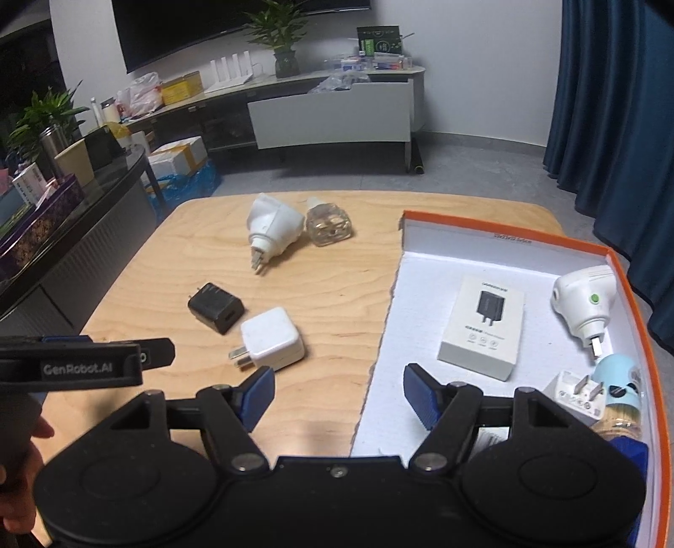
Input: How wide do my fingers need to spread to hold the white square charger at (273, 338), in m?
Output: It's about 0.055 m across.
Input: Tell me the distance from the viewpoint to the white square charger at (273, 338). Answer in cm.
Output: The camera is 22.8 cm from the white square charger at (273, 338).
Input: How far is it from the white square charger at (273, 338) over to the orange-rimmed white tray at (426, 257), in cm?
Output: Somewhere around 17.2 cm.
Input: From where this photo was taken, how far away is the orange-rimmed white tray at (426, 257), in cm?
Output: The orange-rimmed white tray at (426, 257) sits about 30.7 cm away.
